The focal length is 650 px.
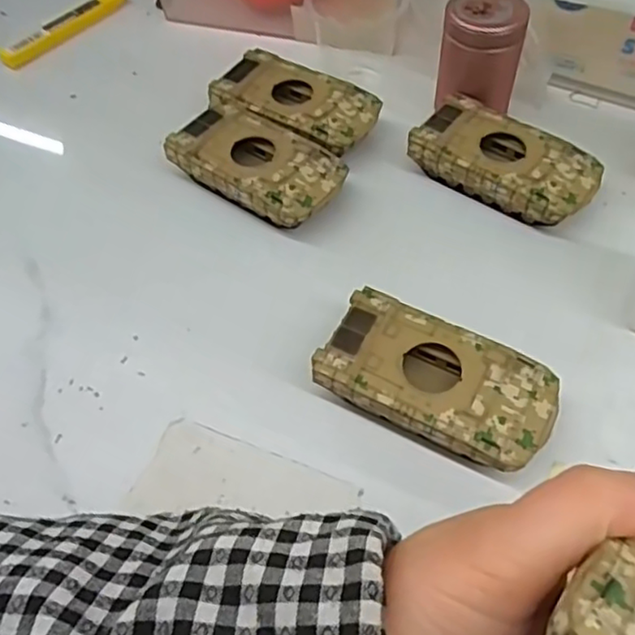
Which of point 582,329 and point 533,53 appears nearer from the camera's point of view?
point 582,329

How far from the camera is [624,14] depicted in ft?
1.193

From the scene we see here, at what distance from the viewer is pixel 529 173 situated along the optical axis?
1.109 feet

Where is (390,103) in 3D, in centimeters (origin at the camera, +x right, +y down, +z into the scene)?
(4.4, -12.9, 39.4)

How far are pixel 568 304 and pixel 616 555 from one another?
19.2 cm

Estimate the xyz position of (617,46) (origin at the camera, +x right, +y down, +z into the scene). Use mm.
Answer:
(174, -157, 380)

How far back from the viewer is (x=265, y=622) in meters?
0.151

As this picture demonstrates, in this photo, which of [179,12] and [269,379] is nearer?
[269,379]

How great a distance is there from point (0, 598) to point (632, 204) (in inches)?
13.41

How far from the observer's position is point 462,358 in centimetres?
27.7

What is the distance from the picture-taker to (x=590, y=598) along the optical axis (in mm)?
132

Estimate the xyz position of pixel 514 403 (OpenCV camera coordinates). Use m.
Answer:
(0.080, 0.035, 0.266)

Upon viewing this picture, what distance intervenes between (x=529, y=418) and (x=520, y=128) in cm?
17.4

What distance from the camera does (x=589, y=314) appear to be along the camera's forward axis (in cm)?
31.7

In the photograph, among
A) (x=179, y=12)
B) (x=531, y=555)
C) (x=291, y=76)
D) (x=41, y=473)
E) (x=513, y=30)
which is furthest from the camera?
(x=179, y=12)

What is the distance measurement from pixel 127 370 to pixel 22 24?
1.081 feet

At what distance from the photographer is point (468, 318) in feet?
1.040

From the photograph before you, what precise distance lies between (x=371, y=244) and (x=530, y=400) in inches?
4.85

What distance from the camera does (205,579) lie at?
0.527ft

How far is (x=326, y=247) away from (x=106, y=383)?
0.430 feet

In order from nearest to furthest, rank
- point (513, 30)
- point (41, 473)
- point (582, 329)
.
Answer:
point (41, 473) → point (582, 329) → point (513, 30)

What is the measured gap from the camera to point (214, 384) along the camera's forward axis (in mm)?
303

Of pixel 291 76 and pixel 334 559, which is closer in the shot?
pixel 334 559
